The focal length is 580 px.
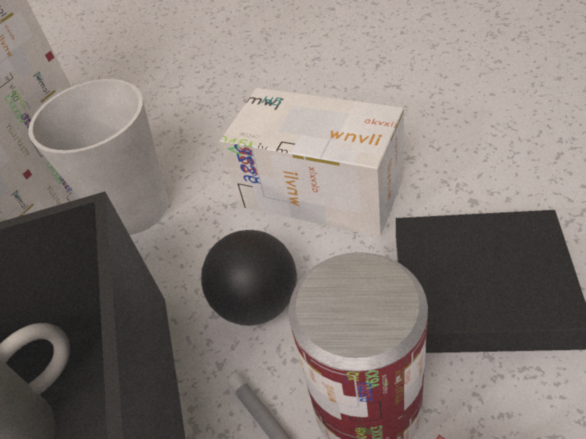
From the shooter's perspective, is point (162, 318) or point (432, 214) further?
point (432, 214)

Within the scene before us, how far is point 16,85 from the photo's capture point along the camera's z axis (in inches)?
17.26

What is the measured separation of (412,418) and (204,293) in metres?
0.157

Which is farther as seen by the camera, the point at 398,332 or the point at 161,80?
the point at 161,80

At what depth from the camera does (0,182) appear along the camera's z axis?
0.452 m

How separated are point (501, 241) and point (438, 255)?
45 mm

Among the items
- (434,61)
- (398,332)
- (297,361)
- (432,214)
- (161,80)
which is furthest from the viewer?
(161,80)

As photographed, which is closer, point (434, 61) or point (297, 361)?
point (297, 361)

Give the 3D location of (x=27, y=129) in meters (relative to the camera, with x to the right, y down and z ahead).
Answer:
(-0.211, -0.071, 0.458)

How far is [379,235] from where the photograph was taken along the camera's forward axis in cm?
45.1

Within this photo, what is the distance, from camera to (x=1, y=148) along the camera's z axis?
443mm

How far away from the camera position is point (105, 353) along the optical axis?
0.276m

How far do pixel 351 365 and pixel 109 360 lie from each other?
11.5 centimetres

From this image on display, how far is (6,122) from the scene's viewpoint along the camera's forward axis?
44.0 cm

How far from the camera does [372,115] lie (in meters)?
0.433

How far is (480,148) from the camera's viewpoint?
50.1 cm

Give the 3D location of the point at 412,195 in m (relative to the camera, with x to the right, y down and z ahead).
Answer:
(0.099, -0.020, 0.476)

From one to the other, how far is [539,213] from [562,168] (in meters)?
0.084

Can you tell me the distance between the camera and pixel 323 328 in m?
0.266

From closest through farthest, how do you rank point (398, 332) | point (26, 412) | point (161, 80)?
point (398, 332)
point (26, 412)
point (161, 80)

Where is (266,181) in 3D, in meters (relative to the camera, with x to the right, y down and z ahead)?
(-0.021, -0.030, 0.455)

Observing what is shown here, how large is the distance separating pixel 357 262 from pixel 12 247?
216 mm

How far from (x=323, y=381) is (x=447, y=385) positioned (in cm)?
12.6
